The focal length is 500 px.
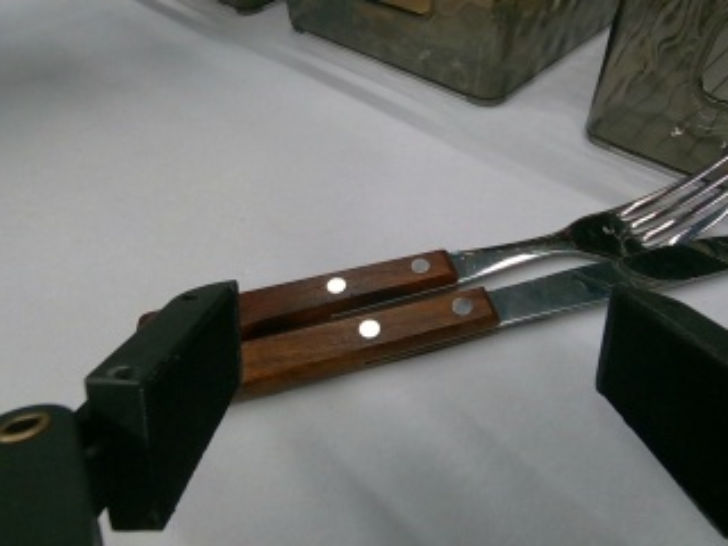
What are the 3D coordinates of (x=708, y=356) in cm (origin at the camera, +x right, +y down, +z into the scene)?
(4.9, 1.2, 6.9)

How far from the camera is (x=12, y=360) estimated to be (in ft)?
0.511

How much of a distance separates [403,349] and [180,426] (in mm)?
79

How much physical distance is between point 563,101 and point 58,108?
0.254m

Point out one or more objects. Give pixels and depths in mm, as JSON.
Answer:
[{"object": "fork", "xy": [617, 233], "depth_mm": 165}]

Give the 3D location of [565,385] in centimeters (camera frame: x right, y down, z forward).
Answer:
(5.5, 3.1, 13.3)

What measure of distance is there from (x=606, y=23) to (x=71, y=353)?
0.291 metres

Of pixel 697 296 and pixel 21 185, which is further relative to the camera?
pixel 21 185

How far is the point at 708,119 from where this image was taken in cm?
16.5

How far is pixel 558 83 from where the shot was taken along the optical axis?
23.2 cm

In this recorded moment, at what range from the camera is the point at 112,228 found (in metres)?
0.193

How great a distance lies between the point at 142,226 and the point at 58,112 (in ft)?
0.389

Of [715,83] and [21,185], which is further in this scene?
[21,185]

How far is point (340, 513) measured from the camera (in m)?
0.117

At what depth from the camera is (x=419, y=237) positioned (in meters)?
0.174

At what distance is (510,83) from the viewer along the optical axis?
22.1 centimetres

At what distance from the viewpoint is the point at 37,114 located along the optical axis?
259mm

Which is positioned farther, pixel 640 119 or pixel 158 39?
pixel 158 39
